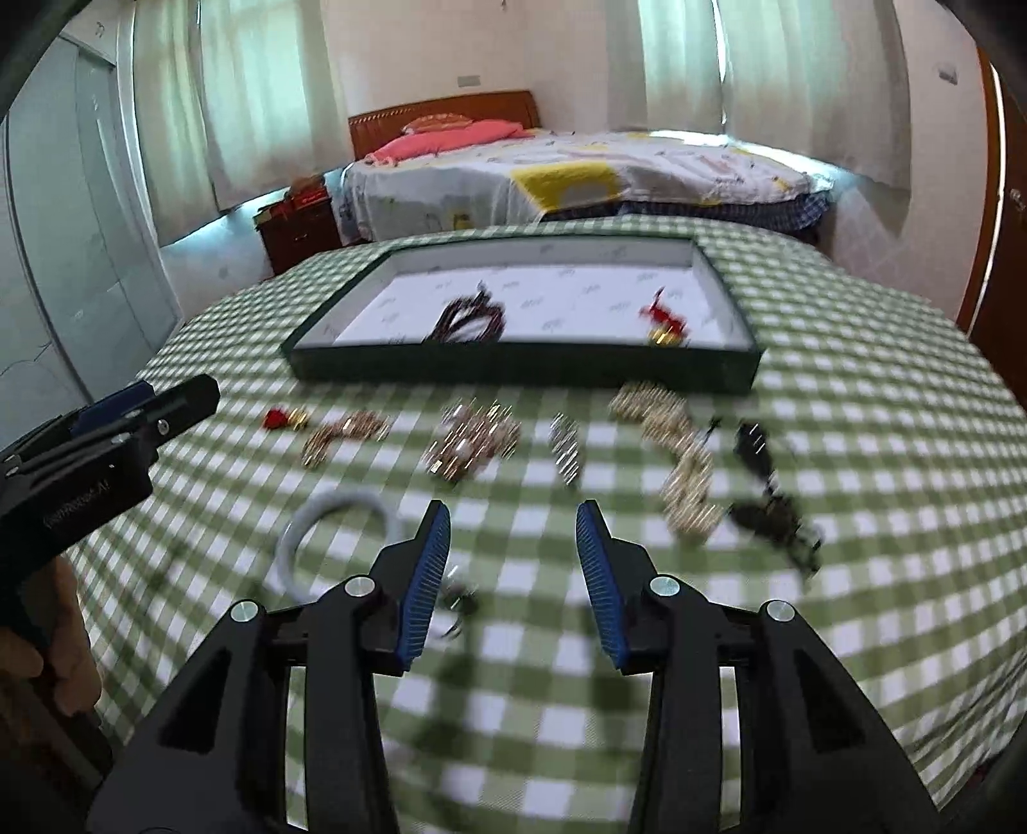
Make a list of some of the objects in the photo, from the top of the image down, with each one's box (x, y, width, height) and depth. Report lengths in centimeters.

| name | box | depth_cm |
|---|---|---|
| bed | [332, 90, 498, 152] | 60.7 |
| red pillow | [402, 113, 71, 22] | 184.5 |
| red pillow | [365, 120, 169, 45] | 176.4 |
| dark brown bracelet | [424, 284, 81, 59] | 32.9 |
| red gold trinket | [640, 287, 49, 59] | 25.9 |
| beige beaded hair clip | [610, 383, 113, 155] | 19.7 |
| rose gold brooch | [424, 400, 97, 83] | 20.1 |
| rose gold brooch | [302, 411, 89, 57] | 23.2 |
| silver hair clip | [549, 414, 31, 73] | 20.8 |
| black hair clip | [729, 422, 93, 156] | 14.1 |
| white bangle bracelet | [269, 488, 134, 116] | 15.5 |
| silver hair clip | [436, 565, 42, 75] | 14.9 |

